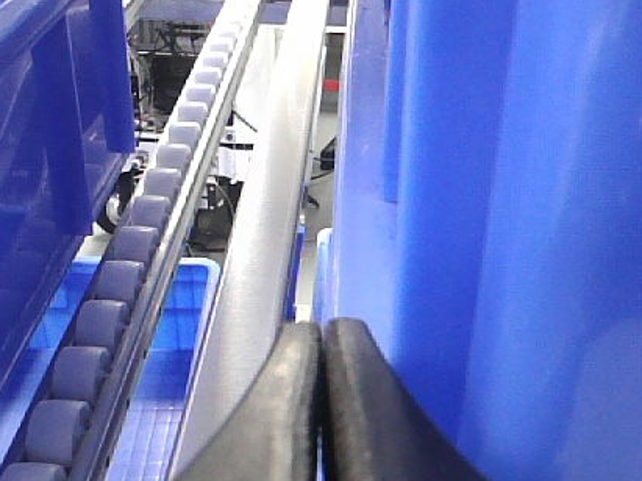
| the blue tub wall seen at <572, 177> observed depth (inches) | 3.6 |
| measured distance the surface at <608, 142> to the blue tub wall seen at <572, 177> (inches) | 0.3 |
| the surface at <586, 100> range from camera (inches) | 3.4 |
| lens-to-surface at <608, 142> distance (inches) | 3.4 |
